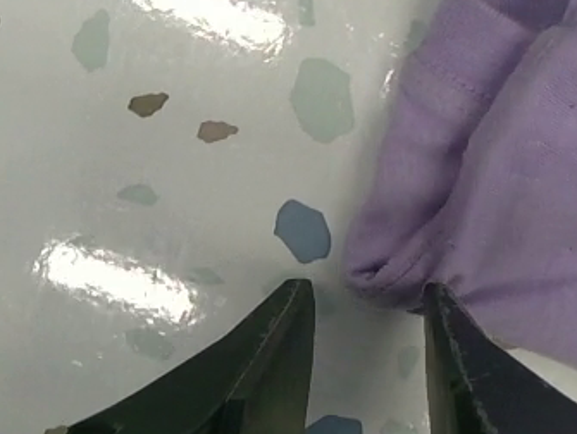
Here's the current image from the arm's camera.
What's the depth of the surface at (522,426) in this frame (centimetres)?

About 7.1 centimetres.

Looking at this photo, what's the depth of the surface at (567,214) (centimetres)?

About 15.4 centimetres.

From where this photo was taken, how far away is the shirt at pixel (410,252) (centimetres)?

About 16.0 centimetres.

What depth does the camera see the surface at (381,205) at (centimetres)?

About 15.8 centimetres.

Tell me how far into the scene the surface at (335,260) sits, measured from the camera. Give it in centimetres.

About 16.2 centimetres.

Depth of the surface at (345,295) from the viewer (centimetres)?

About 16.2 centimetres.

